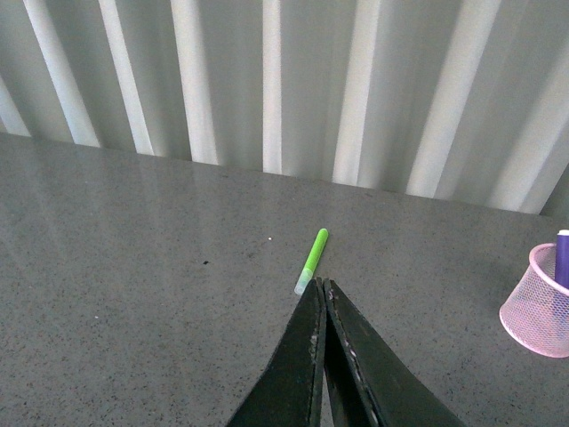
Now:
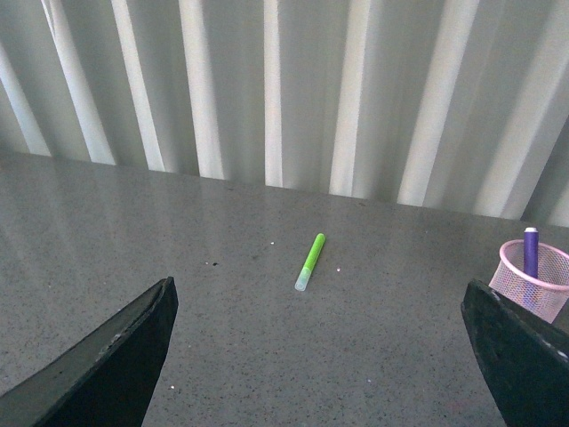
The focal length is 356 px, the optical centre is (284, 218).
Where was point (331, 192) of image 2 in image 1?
[334, 180]
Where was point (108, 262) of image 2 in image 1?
[86, 260]
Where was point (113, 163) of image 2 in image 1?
[97, 145]
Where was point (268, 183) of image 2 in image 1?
[265, 170]
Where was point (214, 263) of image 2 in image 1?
[205, 262]
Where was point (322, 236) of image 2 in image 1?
[325, 231]
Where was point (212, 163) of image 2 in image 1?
[206, 147]
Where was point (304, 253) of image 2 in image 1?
[305, 250]
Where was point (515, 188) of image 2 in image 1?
[537, 180]
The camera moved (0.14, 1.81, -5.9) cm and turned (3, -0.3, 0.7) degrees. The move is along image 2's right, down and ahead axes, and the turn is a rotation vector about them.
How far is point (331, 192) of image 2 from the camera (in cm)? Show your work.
Match in image 1: (334, 180)
Lens distortion: small
With the camera's turn undone = (334, 180) rotated by (-3, 0.3, -0.7) degrees = (335, 198)
Shift in y = 198 - 192 = 6 px, too small to triangulate
Depth by eye ≈ 76.6 cm
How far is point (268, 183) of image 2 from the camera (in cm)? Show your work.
Match in image 1: (265, 170)
Lens distortion: small
With the camera's turn undone = (265, 170) rotated by (-3, 0.3, -0.7) degrees = (267, 189)
Shift in y = 189 - 183 = 6 px, too small to triangulate
Depth by eye ≈ 78.1 cm
